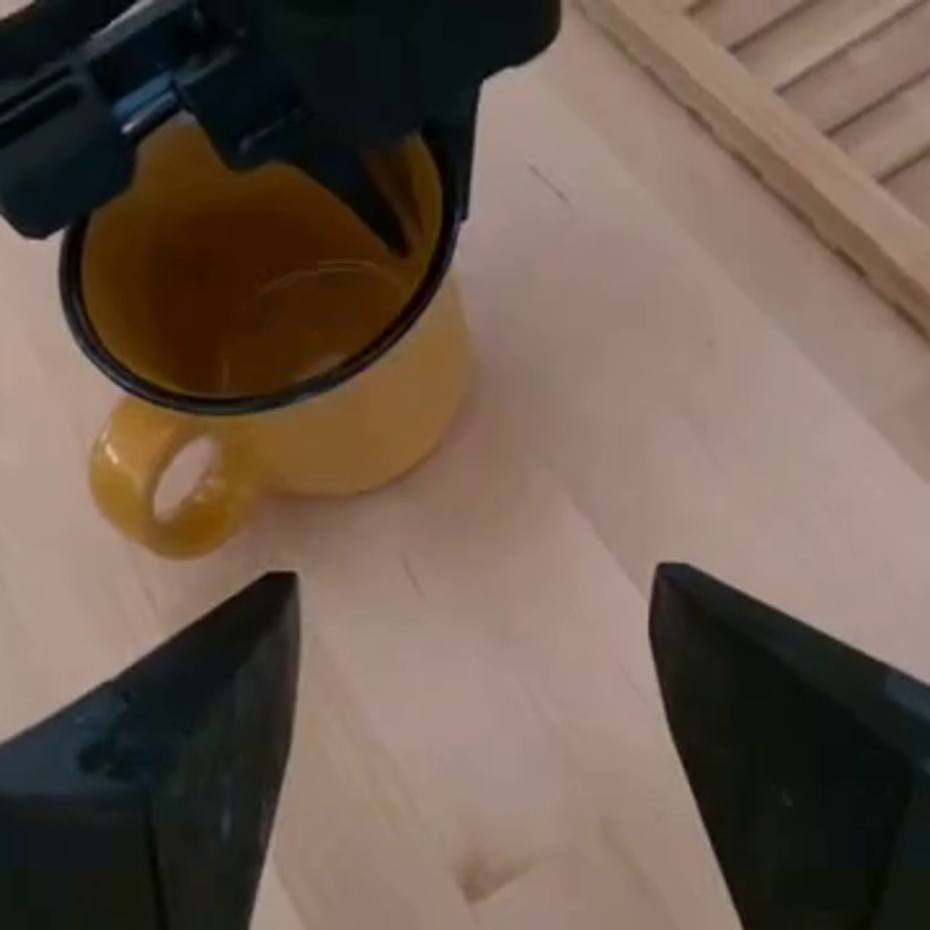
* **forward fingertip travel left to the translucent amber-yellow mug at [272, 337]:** 20.7 cm
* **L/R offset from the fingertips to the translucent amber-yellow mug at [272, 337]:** Left 5.9 cm
